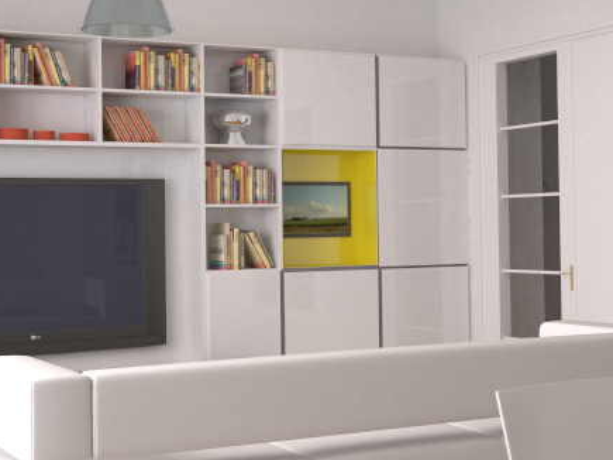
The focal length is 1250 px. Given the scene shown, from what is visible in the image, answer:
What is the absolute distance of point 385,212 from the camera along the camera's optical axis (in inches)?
340

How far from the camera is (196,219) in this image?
8.16 meters

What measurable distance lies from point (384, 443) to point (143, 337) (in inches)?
156

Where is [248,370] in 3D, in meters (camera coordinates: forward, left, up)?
(4.05, 0.18, -0.45)

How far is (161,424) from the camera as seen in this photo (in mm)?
3914

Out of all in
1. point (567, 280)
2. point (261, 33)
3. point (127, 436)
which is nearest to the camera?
point (127, 436)

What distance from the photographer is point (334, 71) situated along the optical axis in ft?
27.8

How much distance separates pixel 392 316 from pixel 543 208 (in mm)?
1682

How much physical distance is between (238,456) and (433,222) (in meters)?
4.80

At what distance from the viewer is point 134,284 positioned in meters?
8.08

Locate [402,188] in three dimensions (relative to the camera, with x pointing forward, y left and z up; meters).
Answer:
(8.70, -0.67, 0.29)

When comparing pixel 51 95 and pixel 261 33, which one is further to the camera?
pixel 261 33

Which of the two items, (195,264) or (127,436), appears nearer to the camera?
(127,436)

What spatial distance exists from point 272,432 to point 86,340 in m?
4.08

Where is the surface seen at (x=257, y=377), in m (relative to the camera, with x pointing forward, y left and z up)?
(4.06, 0.16, -0.47)

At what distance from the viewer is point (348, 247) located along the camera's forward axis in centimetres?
885

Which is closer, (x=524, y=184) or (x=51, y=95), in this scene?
(x=51, y=95)

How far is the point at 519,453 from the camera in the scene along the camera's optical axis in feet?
8.69

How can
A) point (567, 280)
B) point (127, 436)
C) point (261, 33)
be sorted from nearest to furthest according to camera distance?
1. point (127, 436)
2. point (567, 280)
3. point (261, 33)

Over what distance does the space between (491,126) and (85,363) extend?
125 inches

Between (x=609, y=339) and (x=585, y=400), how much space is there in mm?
1968

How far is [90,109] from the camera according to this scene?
794 cm

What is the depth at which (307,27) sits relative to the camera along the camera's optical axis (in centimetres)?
882
